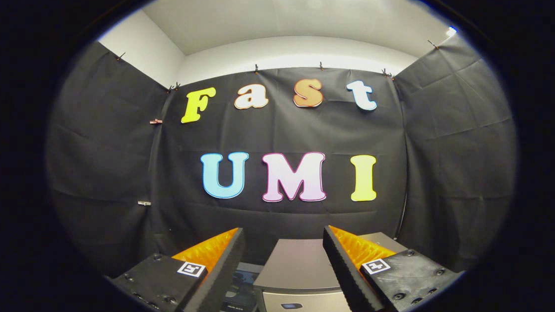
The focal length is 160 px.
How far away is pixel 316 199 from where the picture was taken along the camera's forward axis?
84.3 cm

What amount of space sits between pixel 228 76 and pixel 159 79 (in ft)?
2.79

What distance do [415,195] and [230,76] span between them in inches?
66.12

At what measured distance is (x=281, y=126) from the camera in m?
0.99

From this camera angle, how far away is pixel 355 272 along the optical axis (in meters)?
0.06

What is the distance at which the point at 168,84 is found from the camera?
4.388 feet

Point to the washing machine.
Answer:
[300, 284]

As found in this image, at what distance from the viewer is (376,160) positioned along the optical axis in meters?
0.85

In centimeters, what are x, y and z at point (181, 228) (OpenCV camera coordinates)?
(-67.7, 56.4, 88.1)

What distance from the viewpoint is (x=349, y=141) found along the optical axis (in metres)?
0.91

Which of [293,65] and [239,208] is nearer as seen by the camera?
[239,208]

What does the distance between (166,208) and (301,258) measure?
3.456ft

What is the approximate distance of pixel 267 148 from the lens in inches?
37.79

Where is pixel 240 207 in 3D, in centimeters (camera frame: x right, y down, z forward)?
(-21.7, 34.2, 88.2)

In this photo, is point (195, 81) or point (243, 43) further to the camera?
point (243, 43)

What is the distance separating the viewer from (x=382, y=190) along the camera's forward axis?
0.80 metres

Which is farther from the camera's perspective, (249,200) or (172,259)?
(249,200)

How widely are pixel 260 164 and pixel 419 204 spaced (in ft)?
3.31
